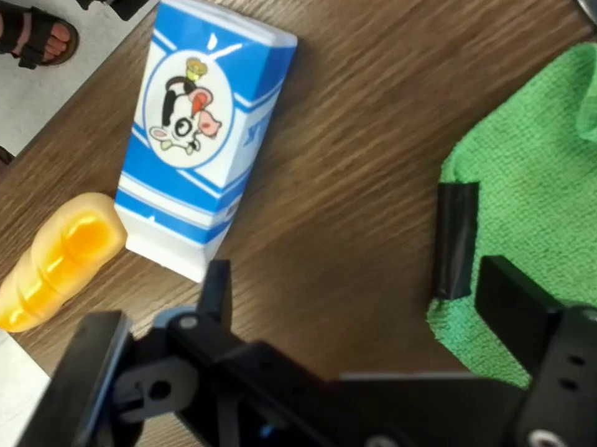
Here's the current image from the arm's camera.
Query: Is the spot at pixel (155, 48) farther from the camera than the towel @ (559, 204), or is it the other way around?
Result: The towel @ (559, 204)
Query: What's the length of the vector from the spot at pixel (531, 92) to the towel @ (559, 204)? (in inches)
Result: 1.9 inches
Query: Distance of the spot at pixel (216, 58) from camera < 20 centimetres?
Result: Yes
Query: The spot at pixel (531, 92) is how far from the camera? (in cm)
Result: 16.8 centimetres
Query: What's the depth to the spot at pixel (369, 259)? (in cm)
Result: 20.7 centimetres
